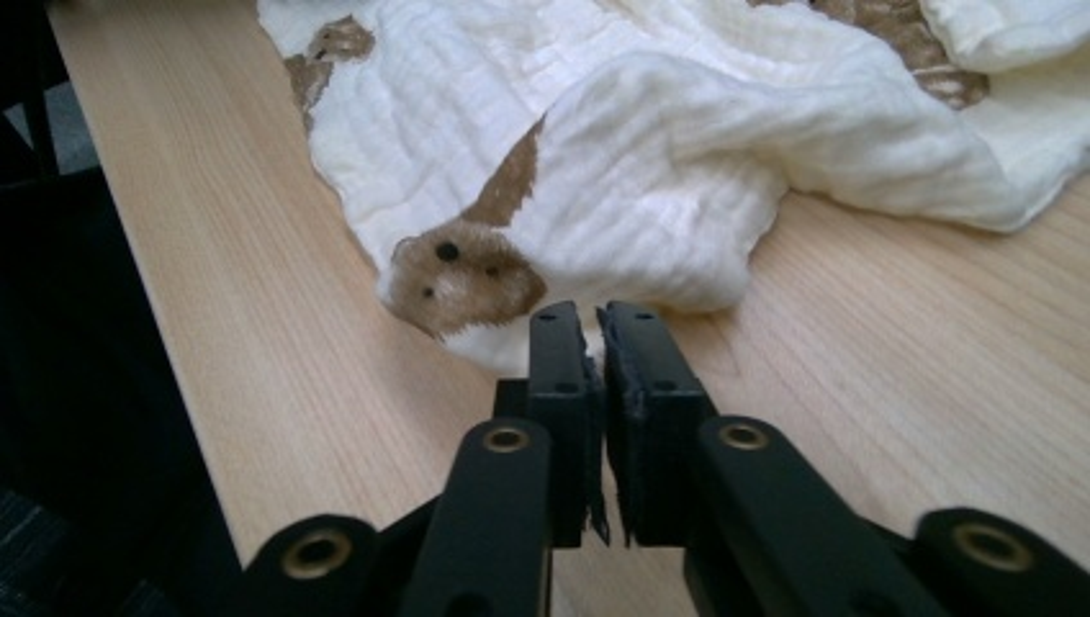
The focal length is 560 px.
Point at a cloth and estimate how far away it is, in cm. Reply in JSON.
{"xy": [566, 145], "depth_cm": 12.1}
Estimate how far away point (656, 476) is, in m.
0.074
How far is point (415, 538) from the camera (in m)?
0.064
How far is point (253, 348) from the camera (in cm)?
15.8
